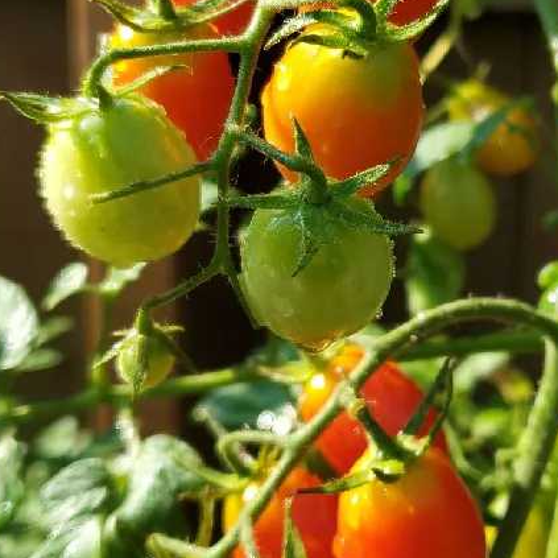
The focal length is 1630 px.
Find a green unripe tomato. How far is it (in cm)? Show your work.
Pixel: (114, 168)
Opposite edges: (79, 111), (164, 256)
Size in the image = sqrt((164 - 79)**2 + (256 - 111)**2) = 168 px
Actual size ~ 2.9 cm
Depth = focal length * actual size / size in the image = 1630 * 2.9 / 168 = 28.1 cm
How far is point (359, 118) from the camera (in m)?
0.27
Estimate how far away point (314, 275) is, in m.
0.26
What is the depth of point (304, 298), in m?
0.26
